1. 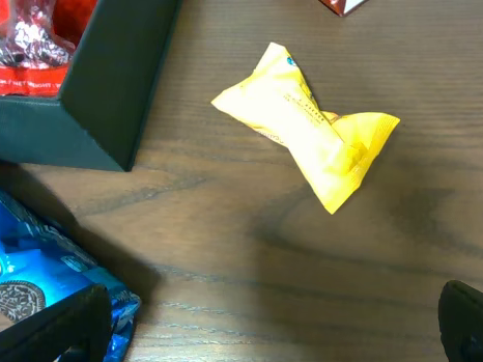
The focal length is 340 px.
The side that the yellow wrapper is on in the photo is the right.
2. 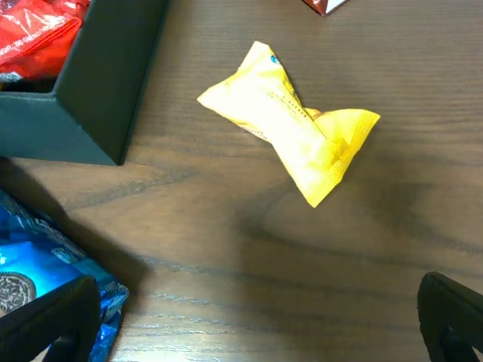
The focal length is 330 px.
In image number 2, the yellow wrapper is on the right.
